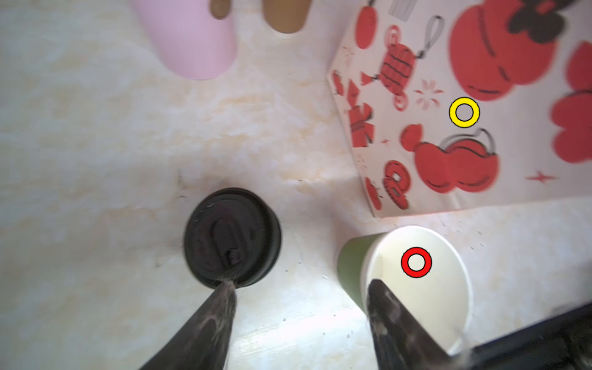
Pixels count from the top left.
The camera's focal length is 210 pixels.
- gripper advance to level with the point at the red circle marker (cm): 8.3
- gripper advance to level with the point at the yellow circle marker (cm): 8.0
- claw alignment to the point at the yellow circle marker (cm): right by 11.3, up by 6.1
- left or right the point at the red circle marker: right
